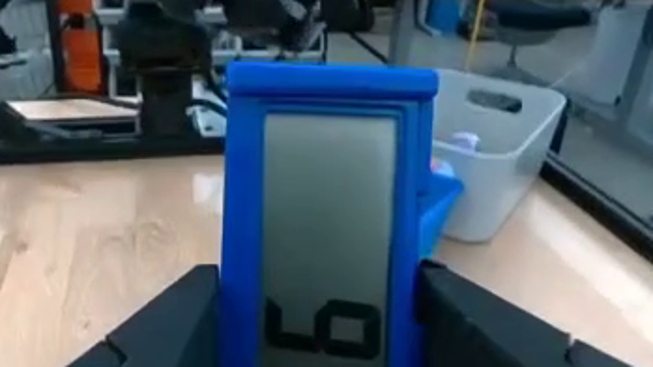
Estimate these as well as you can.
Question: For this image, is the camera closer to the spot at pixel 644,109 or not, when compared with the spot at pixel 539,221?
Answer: no

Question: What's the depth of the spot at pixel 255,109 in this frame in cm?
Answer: ~9.6 centimeters

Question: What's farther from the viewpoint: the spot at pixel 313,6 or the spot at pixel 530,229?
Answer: the spot at pixel 530,229

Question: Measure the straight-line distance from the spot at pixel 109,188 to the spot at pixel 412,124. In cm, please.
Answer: ~48.6 centimeters

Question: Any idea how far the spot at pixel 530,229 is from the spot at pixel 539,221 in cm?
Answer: ~1.7 centimeters

